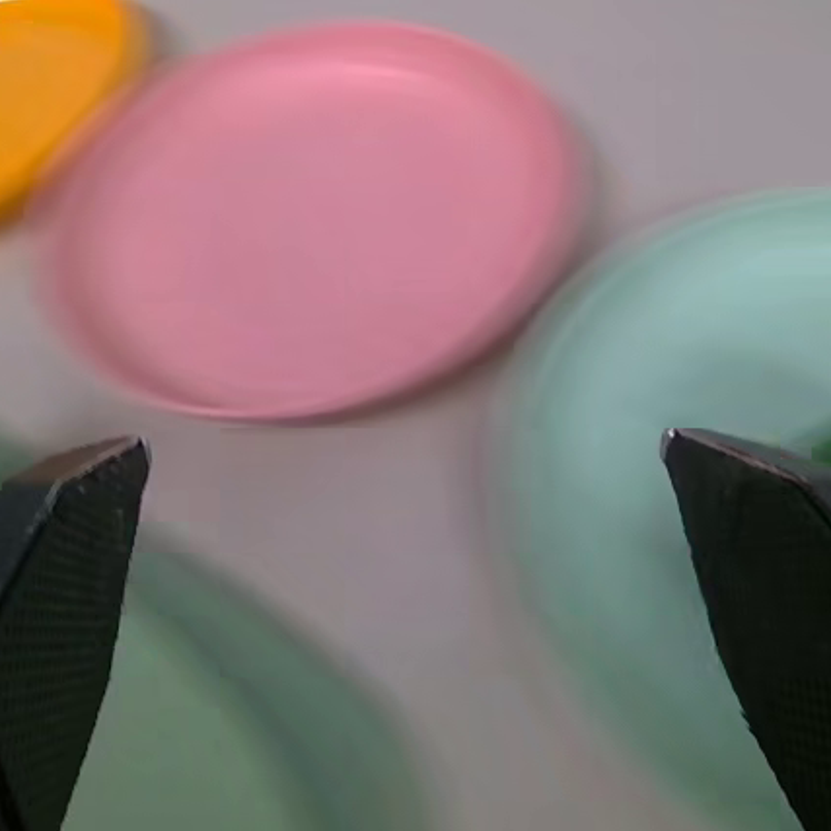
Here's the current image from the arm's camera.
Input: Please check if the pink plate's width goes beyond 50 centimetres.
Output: No
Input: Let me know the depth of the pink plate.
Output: ~29.8 centimetres
